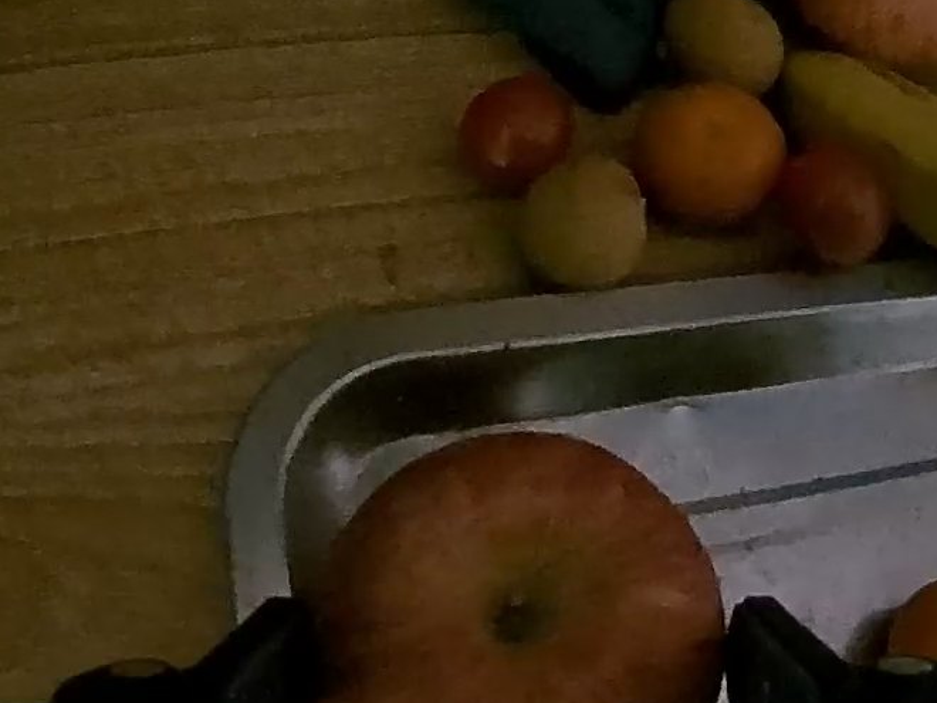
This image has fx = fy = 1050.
If the robot must leave behind whichever item appears nearer the top of the photo, which of the orange fruit at pixel (704,152) or the small yellow fruit at pixel (720,31) does it take?
Answer: the orange fruit
To start with the rightmost of the two items in the image, which should the arm pick up, the small yellow fruit at pixel (720,31) or the small red fruit at pixel (514,127)?
Answer: the small yellow fruit
If this photo were mirrored horizontally, would the orange fruit at pixel (704,152) appear to the left or right of the small red fruit at pixel (514,127)?
Answer: left
